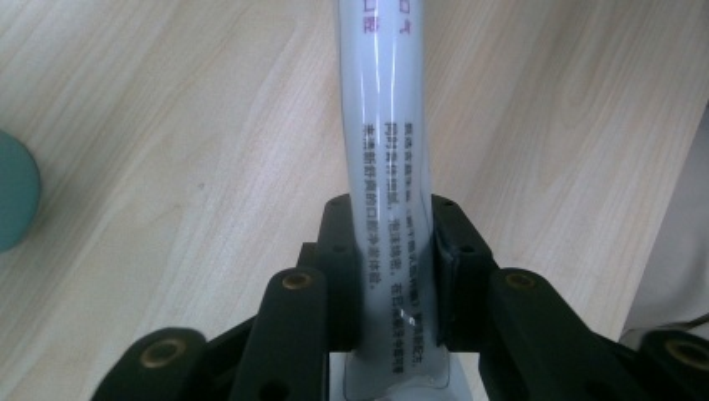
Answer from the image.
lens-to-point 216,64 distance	0.191 meters.
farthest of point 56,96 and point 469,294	Point 56,96.
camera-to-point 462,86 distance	0.203 meters.
